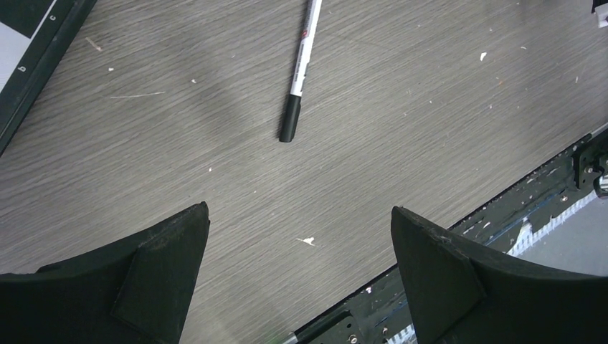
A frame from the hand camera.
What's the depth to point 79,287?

roughly 63 millimetres

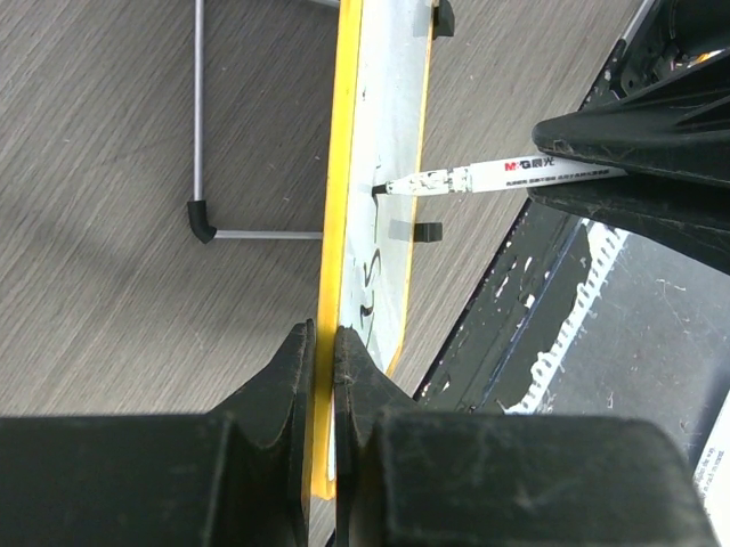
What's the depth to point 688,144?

roughly 131 millimetres

